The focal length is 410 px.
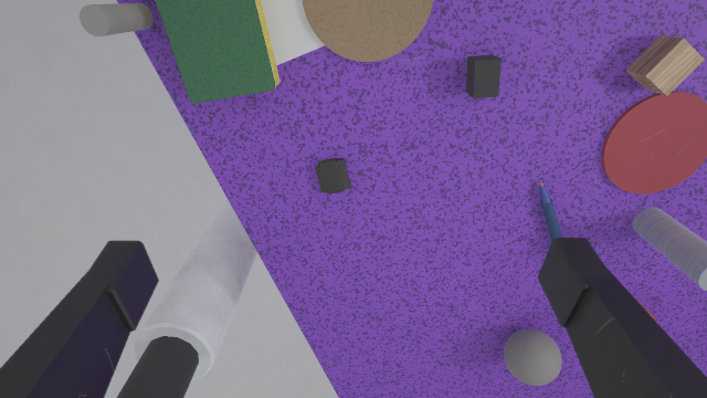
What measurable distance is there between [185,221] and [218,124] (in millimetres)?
1224

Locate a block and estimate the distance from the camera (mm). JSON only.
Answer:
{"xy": [483, 76], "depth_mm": 311}

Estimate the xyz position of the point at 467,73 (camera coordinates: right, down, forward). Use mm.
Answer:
(93, -102, 330)

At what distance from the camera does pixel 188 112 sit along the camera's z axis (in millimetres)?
351

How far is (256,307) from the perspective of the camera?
164.3 cm

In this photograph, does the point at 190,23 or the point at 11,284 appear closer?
the point at 190,23

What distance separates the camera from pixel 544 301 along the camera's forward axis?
0.438 metres

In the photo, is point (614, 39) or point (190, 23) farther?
point (614, 39)

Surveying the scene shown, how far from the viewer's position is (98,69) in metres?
1.234

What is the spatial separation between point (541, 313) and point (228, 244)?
0.411m

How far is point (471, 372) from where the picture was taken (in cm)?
48.7

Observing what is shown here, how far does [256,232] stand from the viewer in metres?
0.404

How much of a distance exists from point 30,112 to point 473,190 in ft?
4.873

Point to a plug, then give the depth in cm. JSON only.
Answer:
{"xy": [333, 176], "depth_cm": 36.7}

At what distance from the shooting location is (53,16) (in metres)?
1.169

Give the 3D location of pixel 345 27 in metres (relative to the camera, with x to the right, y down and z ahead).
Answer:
(-0.006, -0.132, 0.314)

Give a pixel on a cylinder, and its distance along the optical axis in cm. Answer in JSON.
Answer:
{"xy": [115, 18], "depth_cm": 26.9}

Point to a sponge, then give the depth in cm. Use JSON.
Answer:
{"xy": [220, 46], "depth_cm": 30.0}

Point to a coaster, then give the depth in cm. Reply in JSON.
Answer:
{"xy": [656, 143], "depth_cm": 35.4}

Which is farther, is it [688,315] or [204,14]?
[688,315]

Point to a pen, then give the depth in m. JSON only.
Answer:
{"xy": [549, 213], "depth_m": 0.379}

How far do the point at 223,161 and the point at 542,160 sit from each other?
0.288m

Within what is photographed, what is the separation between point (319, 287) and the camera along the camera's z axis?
0.434 meters
